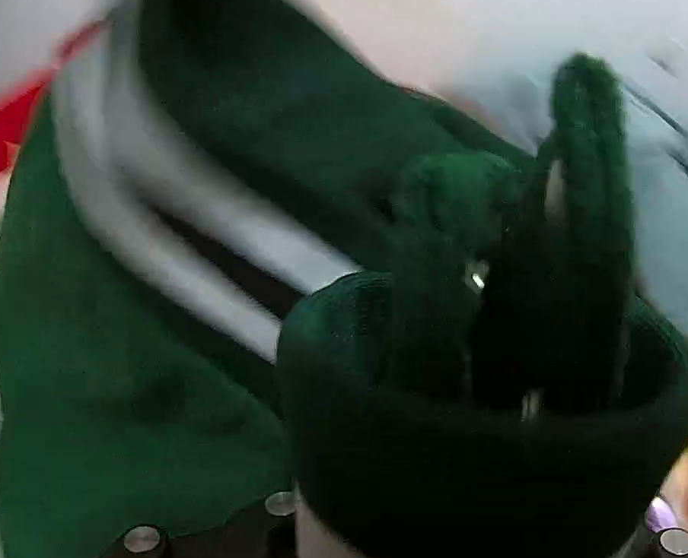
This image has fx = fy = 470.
### Report the point-to-point distance between pixel (663, 156) and pixel (376, 52). In mm, please.
661

### What's the distance from my viewpoint to pixel (669, 251) in mm?
587

### For pixel (435, 36) and pixel (663, 156), which is farther from the camera?
pixel (435, 36)

### distance from camera to pixel (644, 57) in mm?
875

### Depth check: is pixel (648, 186) in front of pixel (650, 30) from the camera's point of view?
yes

### Estimate depth: pixel (376, 52). In mm, please.
985

### What is the distance between pixel (648, 186) and pixel (435, 36), measured point to point in mm?
592

